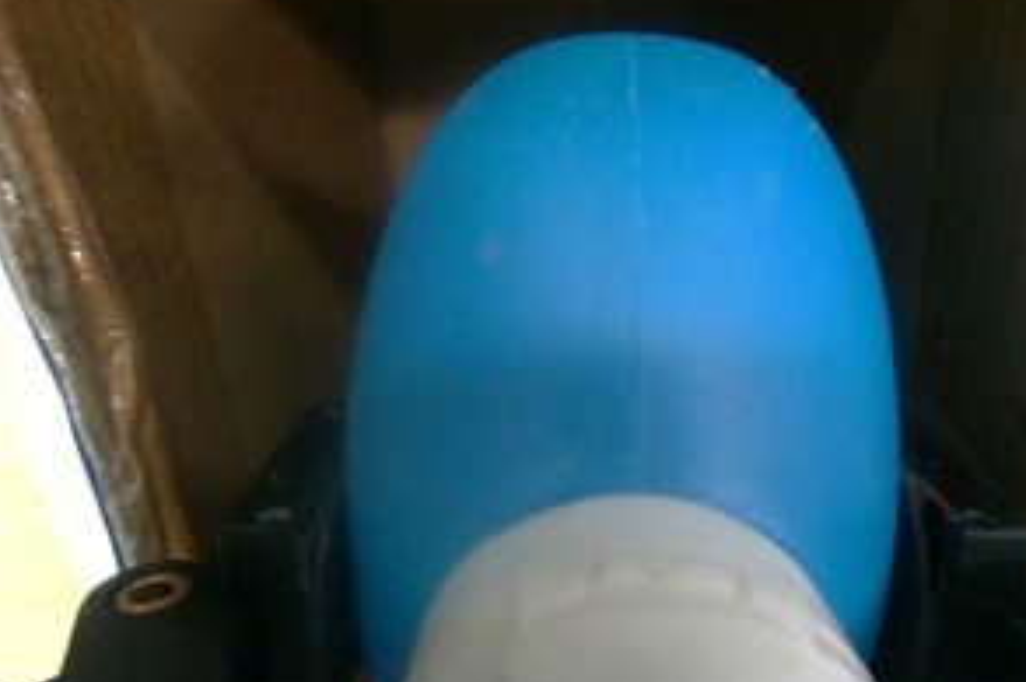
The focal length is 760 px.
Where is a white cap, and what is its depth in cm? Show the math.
Location: (642, 680)
Endpoints: (414, 655), (852, 655)
Size in the image = 852 - 414 = 438 px
True size ≈ 3.3 cm
Distance = focal length * true size / size in the image = 760 * 3.3 / 438 = 5.7 cm
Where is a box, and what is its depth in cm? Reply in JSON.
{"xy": [190, 117], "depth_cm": 9.6}
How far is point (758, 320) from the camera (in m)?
0.069
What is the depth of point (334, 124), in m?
0.164
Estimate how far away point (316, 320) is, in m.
0.128
